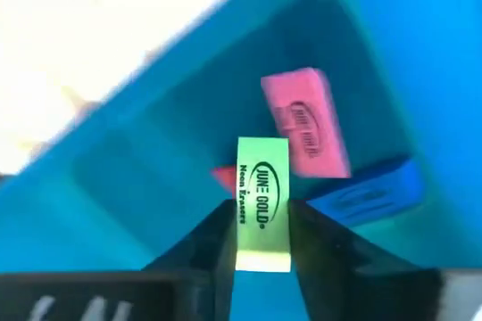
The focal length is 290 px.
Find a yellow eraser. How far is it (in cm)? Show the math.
Location: (262, 169)
Edge pixels: (263, 138), (263, 271)
Span in pixels = 271 − 138 = 133 px
Actual span ≈ 4.8 cm
Distance from the camera = focal length × actual span / span in pixels = 290 × 4.8 / 133 = 10.5 cm
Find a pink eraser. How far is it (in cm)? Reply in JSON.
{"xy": [296, 89], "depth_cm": 10.7}
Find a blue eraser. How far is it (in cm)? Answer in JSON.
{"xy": [373, 195], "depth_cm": 12.9}
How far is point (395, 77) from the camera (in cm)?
10.3
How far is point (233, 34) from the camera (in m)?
0.106
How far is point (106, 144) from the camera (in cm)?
15.1
